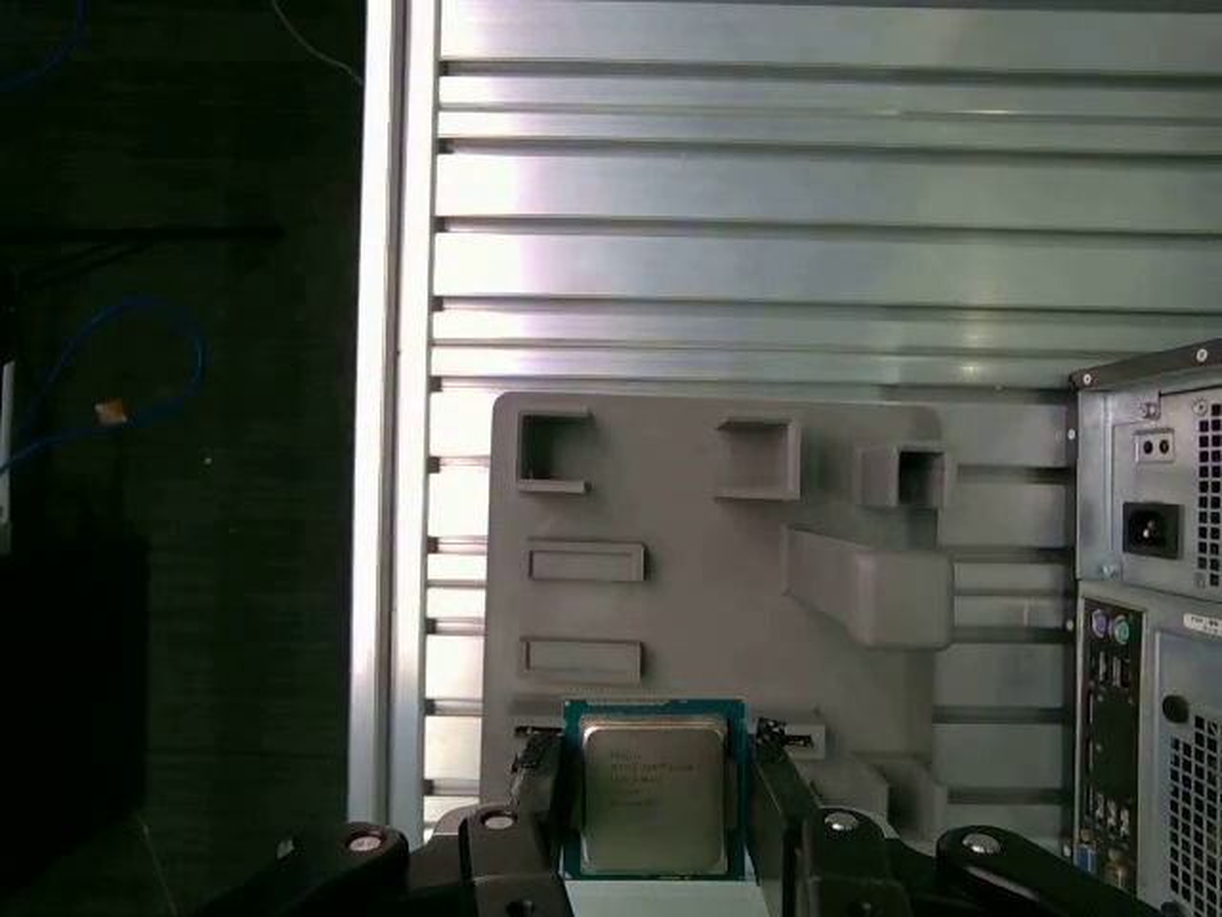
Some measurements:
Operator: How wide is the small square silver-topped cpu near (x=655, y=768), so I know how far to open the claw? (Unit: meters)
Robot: 0.029
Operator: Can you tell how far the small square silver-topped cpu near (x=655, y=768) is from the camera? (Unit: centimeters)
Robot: 15.6
